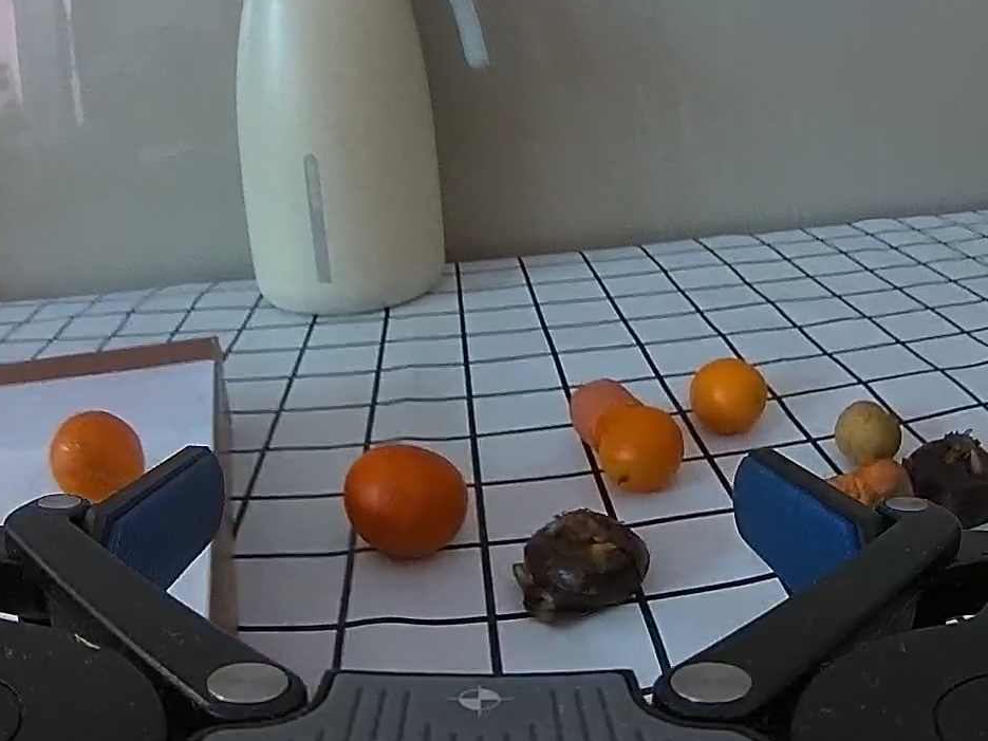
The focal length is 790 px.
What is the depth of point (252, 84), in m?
0.48
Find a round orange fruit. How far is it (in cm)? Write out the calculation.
Position in the image: (407, 496)
Edges: (343, 501), (467, 501)
Size in the image = 467 - 343 = 124 px
Physical size ≈ 4.2 cm
Depth = focal length * physical size / size in the image = 790 * 4.2 / 124 = 26.8 cm
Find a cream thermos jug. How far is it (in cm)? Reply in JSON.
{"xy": [331, 76], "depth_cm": 47.4}
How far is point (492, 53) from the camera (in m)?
0.59
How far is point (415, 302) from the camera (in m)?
0.52
